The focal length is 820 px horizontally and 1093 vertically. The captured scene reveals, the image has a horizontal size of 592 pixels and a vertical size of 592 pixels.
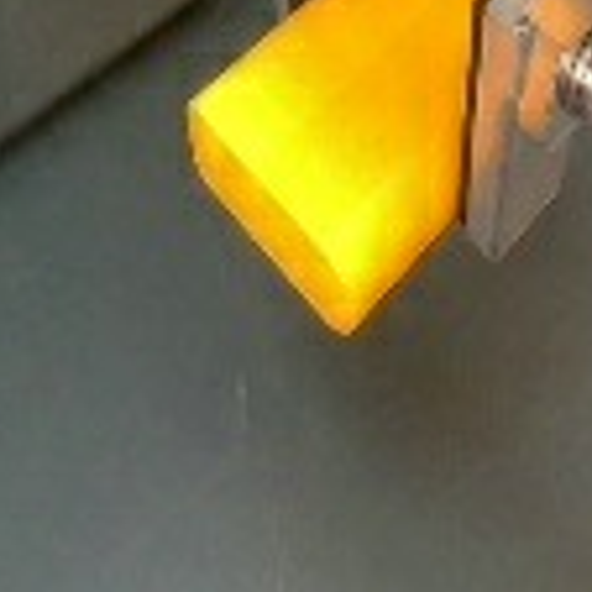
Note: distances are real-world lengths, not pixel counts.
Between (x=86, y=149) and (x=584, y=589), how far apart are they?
162 millimetres

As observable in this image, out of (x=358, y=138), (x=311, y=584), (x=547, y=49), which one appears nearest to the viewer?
(x=547, y=49)

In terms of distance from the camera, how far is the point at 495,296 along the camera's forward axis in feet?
0.70

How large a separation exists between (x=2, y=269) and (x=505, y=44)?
165mm

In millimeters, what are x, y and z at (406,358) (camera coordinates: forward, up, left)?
(209, -12, -28)

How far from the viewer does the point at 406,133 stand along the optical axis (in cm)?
12.6

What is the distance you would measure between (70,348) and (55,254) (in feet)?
0.08

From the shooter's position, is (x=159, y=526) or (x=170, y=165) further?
(x=170, y=165)

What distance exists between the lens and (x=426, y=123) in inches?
4.99

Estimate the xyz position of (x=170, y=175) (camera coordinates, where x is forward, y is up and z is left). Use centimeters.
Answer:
(23.7, 2.6, 3.5)

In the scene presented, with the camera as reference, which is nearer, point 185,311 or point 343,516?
point 343,516

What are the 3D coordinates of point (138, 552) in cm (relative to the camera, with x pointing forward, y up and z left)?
(19.5, -4.5, 3.6)

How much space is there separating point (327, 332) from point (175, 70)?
84 millimetres

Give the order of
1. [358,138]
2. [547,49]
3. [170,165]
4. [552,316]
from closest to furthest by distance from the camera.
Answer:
[547,49] < [358,138] < [552,316] < [170,165]

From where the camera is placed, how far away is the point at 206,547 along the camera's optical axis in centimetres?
19.4

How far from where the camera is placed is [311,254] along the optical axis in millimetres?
123

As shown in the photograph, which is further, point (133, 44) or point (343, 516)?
point (133, 44)

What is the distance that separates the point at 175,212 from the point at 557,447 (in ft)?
0.37

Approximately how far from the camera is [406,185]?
0.12m

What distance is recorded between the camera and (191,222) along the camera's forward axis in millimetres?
230

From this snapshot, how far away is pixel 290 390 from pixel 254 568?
3.5 cm

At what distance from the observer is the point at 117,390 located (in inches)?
8.32

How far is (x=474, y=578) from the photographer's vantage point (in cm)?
18.6
